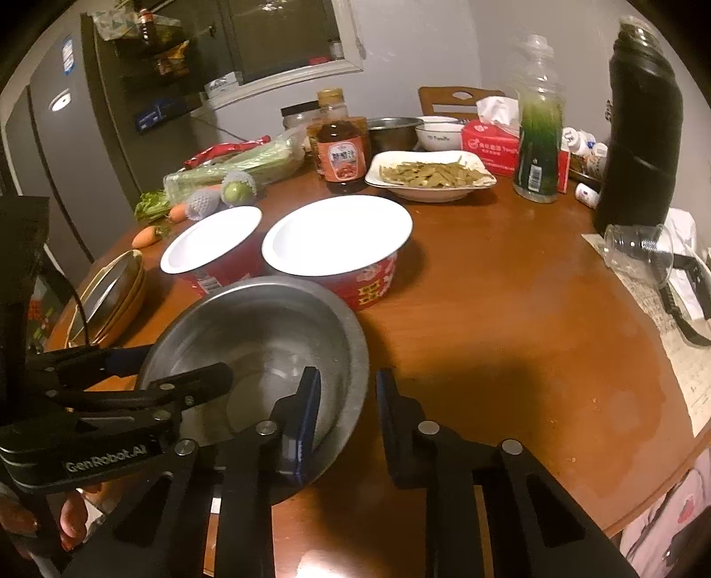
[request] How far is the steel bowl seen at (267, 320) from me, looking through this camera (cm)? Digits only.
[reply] 18.1
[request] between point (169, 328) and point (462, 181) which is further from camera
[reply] point (462, 181)
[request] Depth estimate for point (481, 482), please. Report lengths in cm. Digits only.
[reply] 6.4
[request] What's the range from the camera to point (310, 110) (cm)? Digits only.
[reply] 45.5
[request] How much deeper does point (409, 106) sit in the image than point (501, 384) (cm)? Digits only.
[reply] 96.2
